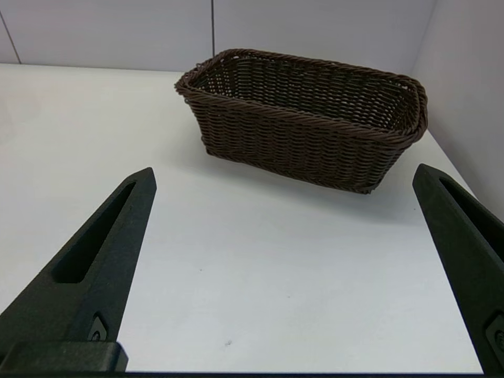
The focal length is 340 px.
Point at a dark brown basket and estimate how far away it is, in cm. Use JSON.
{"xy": [302, 118], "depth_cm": 35.0}
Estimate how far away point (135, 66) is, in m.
0.704
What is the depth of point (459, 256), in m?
0.093
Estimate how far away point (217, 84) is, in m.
0.496
